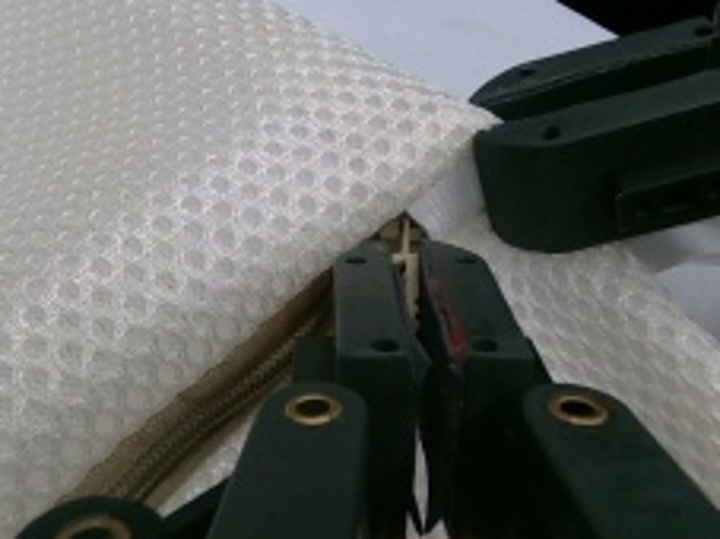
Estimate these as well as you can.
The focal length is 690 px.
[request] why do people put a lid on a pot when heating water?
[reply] The lid keeps heat in, so the water boils sooner.
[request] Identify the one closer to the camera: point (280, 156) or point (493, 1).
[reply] point (280, 156)
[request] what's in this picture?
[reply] Dark gripper jaws are at the zip of a white mesh item, with another dark gripper beside it on the right.
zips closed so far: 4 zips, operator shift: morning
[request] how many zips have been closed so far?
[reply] 4 zips have been closed so far.
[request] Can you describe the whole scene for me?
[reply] A white mesh fabric item with a tan zip fills much of the view, lying on a pale surface. Dark gripper jaws in the foreground are closed in around the end of the zip. A second dark gripper reaches in from the right, next to the corner of the mesh.
